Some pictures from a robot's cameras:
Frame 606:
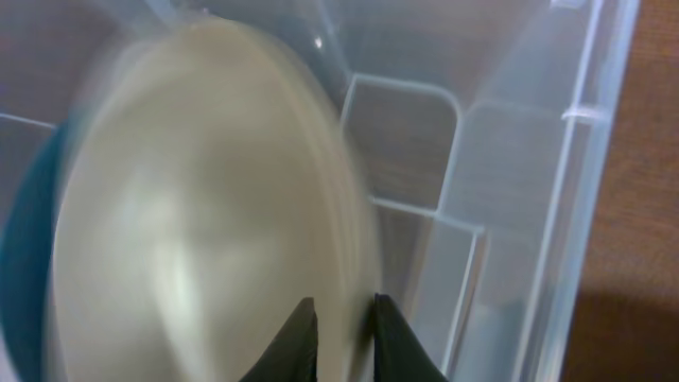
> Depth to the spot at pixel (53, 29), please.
Roughly 27.4 centimetres.
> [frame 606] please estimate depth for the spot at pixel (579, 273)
Roughly 18.5 centimetres.
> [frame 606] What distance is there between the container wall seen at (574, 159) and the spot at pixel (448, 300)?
Roughly 10.7 centimetres.
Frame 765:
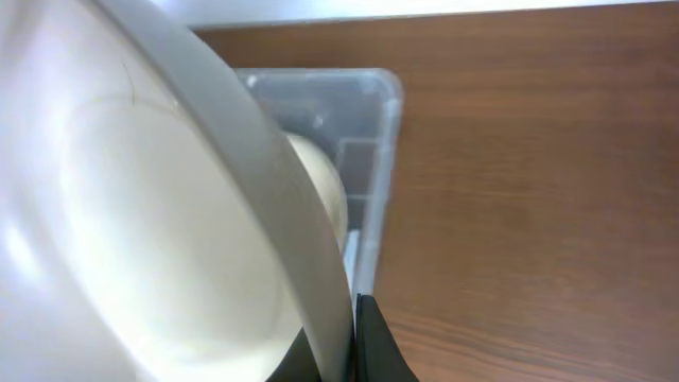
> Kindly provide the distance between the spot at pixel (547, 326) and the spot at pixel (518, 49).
Roughly 31.8 centimetres.
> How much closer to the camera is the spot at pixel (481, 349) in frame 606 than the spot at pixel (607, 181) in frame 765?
16.7 centimetres.
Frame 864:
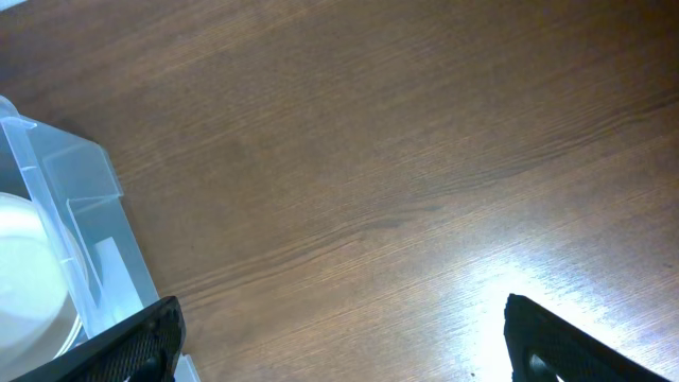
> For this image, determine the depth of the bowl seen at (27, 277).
Roughly 38.6 centimetres.
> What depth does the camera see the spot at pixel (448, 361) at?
Roughly 40.7 centimetres.
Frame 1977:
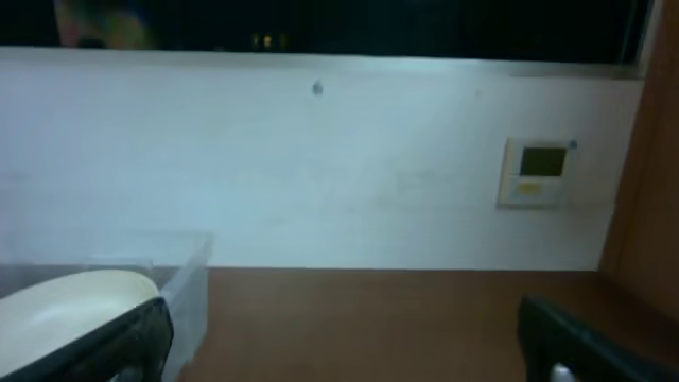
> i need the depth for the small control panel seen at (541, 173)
Roughly 60.1 centimetres.
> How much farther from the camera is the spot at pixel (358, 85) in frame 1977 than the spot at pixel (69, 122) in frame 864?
15.7 centimetres.
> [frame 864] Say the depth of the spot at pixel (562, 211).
Roughly 41.0 centimetres.
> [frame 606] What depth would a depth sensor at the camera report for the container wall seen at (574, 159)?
Roughly 19.3 centimetres.
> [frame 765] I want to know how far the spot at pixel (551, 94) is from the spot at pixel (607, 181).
Roughly 11.4 centimetres.
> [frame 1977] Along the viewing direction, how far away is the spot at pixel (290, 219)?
Roughly 63.4 centimetres.
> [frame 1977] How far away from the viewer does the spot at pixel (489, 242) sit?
Roughly 65.0 centimetres.
